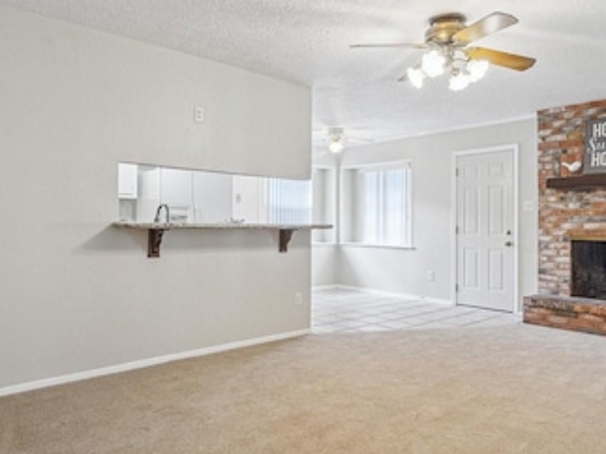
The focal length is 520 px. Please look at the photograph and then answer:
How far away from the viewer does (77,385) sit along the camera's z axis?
3.77 meters

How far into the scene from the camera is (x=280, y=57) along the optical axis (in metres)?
4.51

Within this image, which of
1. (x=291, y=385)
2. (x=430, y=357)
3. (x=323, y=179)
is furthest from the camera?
(x=323, y=179)

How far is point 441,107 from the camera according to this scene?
20.3ft

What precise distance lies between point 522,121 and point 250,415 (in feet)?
17.4

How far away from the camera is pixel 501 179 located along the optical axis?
6850 mm

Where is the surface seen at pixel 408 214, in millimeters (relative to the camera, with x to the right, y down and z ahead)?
(1722, -204, 8349)

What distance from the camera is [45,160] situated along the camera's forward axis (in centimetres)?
374

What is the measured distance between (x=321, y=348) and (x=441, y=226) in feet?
11.8

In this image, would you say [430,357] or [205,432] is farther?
[430,357]

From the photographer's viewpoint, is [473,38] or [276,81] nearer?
[473,38]

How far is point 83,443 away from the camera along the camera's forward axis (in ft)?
9.19

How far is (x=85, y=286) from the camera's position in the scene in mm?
3933

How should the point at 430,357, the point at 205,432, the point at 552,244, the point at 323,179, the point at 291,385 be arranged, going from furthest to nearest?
1. the point at 323,179
2. the point at 552,244
3. the point at 430,357
4. the point at 291,385
5. the point at 205,432

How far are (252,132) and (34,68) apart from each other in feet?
6.26

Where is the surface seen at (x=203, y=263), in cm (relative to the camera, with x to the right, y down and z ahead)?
(-86, 32, 464)

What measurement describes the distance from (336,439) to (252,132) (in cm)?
309

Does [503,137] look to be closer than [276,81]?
No

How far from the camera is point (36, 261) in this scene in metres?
3.71

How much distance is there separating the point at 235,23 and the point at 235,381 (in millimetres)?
2593

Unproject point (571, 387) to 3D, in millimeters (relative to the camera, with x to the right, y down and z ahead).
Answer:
(1909, 1134, 3610)

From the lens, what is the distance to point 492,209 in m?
6.99

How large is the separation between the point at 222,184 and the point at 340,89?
1672 mm
